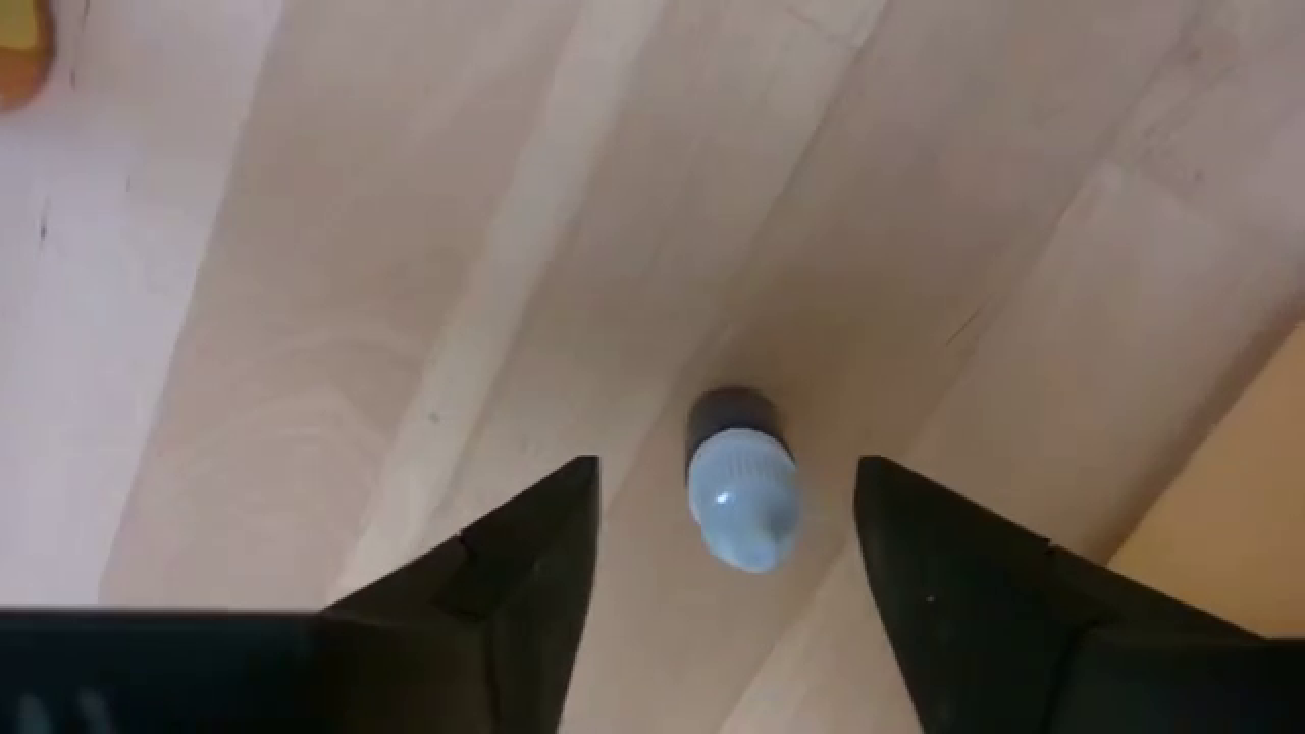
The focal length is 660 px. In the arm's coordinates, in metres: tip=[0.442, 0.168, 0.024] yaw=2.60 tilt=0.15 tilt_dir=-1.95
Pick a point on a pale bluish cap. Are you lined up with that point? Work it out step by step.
Pale bluish cap: at (739, 486)
Where the gripper would land: (719, 489)
Gap right in the image ≈ 0.001 m
Gap up in the image ≈ 0.005 m
Image right, in the arm's axes = (cos(yaw), sin(yaw)) = (cos(2.60), sin(2.60)) = (-0.857, 0.516)
Image up, in the arm's axes = (-sin(yaw), cos(yaw)) = (-0.516, -0.857)
Move = gap right × image right + gap up × image up = 0.001 × (-0.857, 0.516) + 0.005 × (-0.516, -0.857) = (-0.003, -0.004) m
New position = tip + move = (0.442, 0.168) + (-0.003, -0.004) = (0.439, 0.164) m
Distance to move = √((-0.003)² + (-0.004)²) = 0.005 m
Lined up (within 0.02 m)? 0.005 < 0.02, so yes
